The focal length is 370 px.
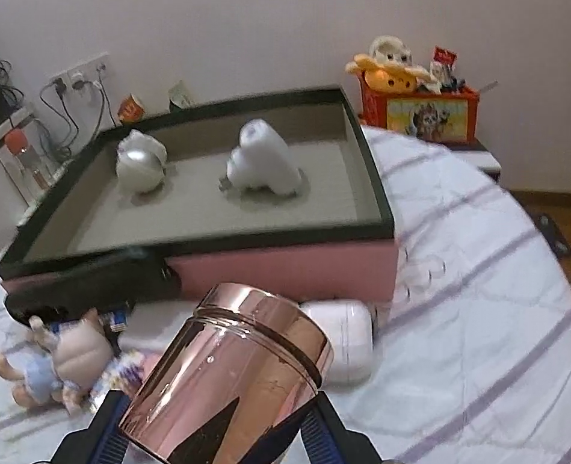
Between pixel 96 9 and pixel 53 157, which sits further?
pixel 53 157

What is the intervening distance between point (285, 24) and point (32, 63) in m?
0.86

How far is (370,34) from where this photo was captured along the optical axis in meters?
1.03

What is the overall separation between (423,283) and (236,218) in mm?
153

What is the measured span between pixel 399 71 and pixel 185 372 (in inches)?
37.63

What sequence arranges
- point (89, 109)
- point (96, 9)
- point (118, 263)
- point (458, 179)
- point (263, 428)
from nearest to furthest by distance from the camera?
point (263, 428)
point (118, 263)
point (458, 179)
point (96, 9)
point (89, 109)

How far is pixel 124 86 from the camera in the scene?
3.634 ft

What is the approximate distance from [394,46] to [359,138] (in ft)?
2.48

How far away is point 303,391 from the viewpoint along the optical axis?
9.0 cm

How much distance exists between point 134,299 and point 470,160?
3.207 feet

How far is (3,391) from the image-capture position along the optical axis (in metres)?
0.19

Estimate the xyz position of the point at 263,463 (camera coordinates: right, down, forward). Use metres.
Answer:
(-0.004, 0.057, 0.079)

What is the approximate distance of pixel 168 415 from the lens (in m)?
0.08

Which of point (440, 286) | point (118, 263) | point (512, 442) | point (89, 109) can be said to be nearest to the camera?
point (512, 442)

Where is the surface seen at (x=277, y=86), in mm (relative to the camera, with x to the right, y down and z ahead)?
(-8, -477, 1149)

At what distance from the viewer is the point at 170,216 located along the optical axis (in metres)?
0.32

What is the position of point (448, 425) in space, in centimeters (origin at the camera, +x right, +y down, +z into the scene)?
(8.5, 8.8, 15.2)

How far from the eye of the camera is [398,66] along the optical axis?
0.85 m

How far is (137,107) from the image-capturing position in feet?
3.65

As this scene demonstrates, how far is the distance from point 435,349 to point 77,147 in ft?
4.53

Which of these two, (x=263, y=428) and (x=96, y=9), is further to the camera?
(x=96, y=9)

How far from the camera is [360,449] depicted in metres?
0.08
